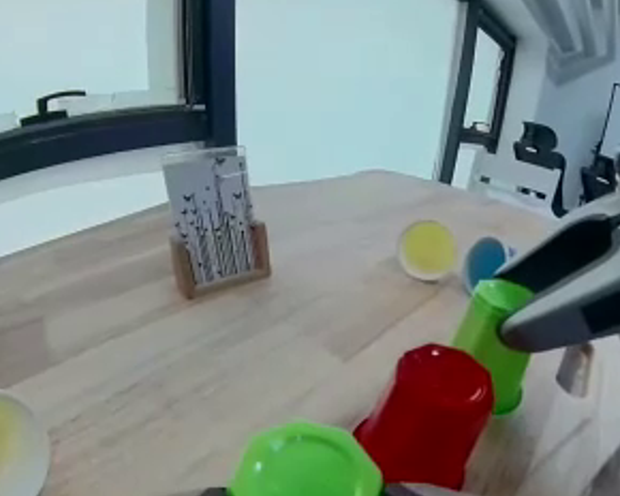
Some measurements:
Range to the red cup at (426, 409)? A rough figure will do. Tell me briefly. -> 0.12 m.
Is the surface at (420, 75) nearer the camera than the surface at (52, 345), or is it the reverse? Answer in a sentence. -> The surface at (52, 345) is closest.
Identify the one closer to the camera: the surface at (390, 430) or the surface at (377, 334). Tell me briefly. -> The surface at (390, 430).
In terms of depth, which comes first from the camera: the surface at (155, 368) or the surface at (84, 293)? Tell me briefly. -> The surface at (155, 368), by the look of it.
